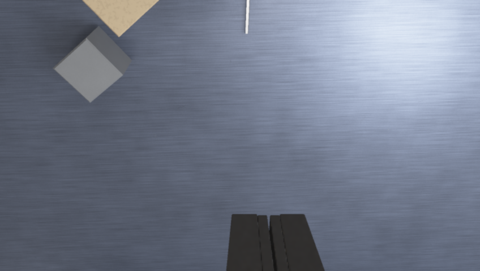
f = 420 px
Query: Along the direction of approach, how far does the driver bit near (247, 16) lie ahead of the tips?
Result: Around 22.0cm forward.
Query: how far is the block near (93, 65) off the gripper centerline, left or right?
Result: Should be 10.3cm left.
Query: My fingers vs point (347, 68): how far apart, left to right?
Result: Roughly 8.1cm right for point (347, 68).
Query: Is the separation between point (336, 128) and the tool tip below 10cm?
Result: Nope.
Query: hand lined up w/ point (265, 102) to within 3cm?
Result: Nope.
